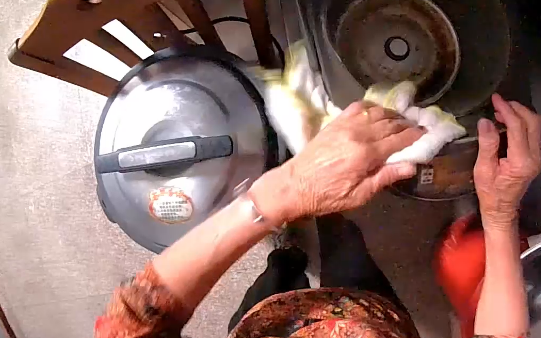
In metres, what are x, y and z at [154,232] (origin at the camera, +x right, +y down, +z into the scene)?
(-0.215, 0.106, 0.566)

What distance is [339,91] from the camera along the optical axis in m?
0.332

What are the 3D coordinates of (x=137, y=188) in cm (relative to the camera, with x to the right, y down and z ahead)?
(-23.8, 2.7, 55.0)

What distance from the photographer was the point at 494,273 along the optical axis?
29.2cm

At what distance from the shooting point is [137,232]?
0.580m

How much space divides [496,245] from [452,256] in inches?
33.59

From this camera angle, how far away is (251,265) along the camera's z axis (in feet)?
4.349

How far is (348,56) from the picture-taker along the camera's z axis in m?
0.448

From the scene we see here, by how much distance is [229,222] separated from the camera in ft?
0.965

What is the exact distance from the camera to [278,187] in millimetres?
294

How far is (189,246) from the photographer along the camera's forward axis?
0.963ft

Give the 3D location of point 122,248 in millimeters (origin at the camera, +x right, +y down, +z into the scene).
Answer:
(-720, 343, 1422)

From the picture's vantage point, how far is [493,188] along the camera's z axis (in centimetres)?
27.3

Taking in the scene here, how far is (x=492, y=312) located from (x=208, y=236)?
32.4cm
